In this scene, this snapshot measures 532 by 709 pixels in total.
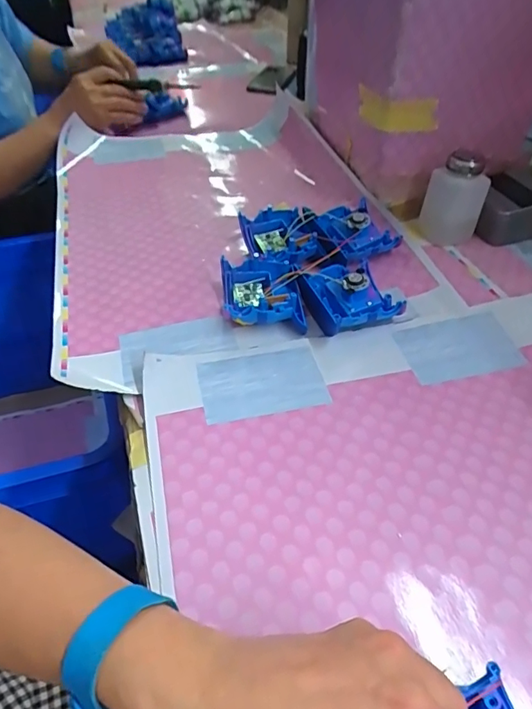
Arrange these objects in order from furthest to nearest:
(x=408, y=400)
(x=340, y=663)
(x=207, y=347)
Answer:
(x=207, y=347) → (x=408, y=400) → (x=340, y=663)

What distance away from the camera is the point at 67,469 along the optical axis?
1.616ft

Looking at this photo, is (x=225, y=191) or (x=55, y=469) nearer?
(x=55, y=469)

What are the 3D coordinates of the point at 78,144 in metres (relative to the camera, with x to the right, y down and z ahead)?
(-0.294, -0.329, 0.749)

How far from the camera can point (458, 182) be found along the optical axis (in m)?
0.54

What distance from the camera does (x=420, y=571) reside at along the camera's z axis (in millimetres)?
313

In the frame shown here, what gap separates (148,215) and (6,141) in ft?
1.07

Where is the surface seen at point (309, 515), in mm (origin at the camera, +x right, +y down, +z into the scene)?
(31, 114, 339)

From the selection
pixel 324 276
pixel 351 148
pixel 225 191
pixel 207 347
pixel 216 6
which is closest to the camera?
pixel 207 347

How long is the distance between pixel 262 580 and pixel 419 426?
0.18 meters

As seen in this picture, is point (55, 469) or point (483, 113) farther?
point (483, 113)

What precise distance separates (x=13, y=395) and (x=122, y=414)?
0.68 meters

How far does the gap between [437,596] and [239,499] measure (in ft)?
0.47

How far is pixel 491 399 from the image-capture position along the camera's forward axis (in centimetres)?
41.6

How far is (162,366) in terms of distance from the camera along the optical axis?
42.6 centimetres

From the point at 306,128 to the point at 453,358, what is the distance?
469 mm

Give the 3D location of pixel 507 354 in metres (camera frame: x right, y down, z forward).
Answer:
(0.229, 0.000, 0.451)

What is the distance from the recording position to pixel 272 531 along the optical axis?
328mm

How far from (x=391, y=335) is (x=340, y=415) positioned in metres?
0.12

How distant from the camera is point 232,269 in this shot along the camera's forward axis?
49.5 cm

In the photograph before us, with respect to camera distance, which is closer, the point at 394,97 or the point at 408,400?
the point at 408,400

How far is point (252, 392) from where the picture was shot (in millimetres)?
418

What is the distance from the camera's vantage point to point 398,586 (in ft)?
1.00
